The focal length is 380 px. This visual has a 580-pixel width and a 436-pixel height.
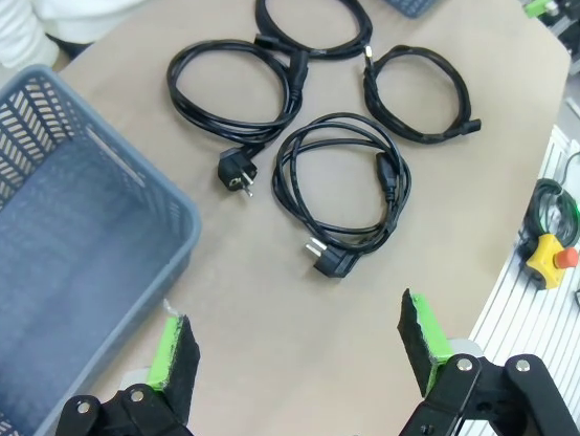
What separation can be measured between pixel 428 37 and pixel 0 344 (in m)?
0.708

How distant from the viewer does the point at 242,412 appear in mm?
345

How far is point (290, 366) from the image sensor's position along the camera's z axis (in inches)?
14.44

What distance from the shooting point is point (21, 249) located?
1.090 ft

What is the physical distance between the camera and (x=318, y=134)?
0.440 m

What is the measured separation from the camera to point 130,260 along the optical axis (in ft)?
1.177

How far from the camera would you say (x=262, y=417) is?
34.7 cm

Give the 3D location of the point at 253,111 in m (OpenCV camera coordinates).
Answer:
(-0.043, -0.123, 0.429)

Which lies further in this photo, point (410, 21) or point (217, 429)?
point (410, 21)

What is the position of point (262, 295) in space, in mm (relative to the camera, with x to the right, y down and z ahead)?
(-28, 78, 380)

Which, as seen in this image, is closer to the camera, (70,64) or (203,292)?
(203,292)

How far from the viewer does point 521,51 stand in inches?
22.90

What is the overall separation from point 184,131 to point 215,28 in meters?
0.158

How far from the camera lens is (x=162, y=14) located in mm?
440

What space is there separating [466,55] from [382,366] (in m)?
0.493

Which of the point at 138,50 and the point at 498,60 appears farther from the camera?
the point at 498,60

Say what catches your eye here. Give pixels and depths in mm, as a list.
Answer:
- yellow emergency-stop box [547, 259]: 582 mm
- ribbed white panel [513, 309]: 600 mm

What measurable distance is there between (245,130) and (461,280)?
1.028 ft
